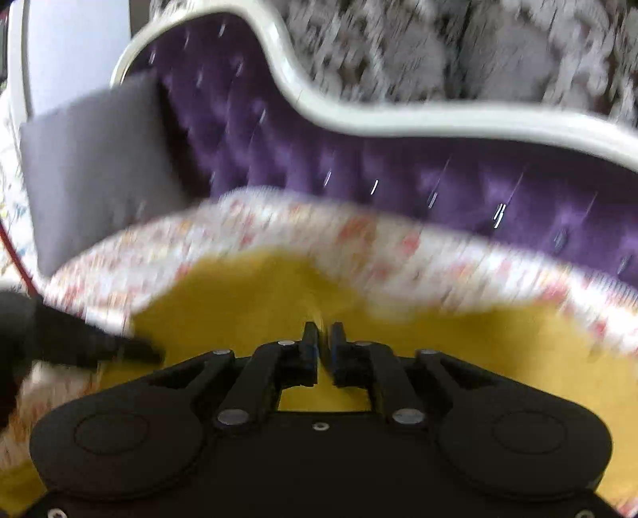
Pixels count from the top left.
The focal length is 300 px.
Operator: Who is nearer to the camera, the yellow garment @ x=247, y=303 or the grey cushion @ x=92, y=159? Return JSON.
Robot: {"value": "yellow garment"}
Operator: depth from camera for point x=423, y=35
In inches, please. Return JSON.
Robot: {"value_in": 11}
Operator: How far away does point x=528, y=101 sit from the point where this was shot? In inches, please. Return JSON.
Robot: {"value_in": 10}
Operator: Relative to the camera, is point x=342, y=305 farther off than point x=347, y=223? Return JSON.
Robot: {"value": false}
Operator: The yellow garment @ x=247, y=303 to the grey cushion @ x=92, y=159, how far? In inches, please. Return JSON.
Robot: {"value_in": 18}
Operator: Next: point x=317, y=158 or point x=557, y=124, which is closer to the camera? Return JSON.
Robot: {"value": "point x=557, y=124"}
